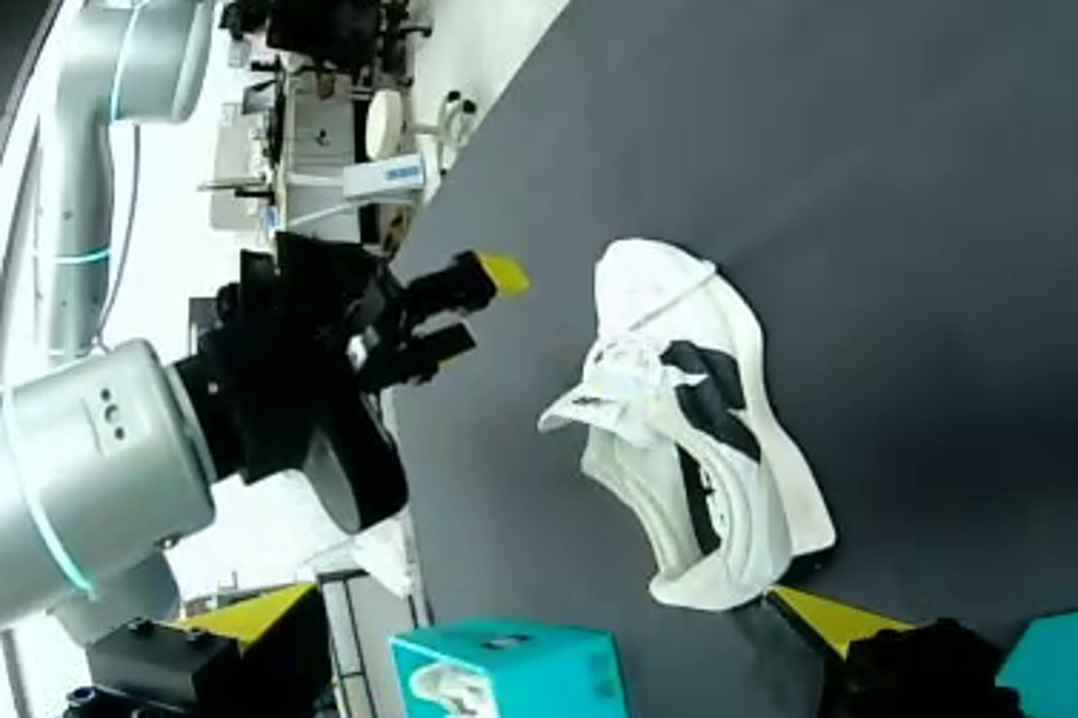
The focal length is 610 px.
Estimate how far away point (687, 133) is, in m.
0.457
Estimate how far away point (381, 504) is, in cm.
26.7
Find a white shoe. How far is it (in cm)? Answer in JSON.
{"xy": [693, 447], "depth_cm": 35.7}
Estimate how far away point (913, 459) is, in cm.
30.8
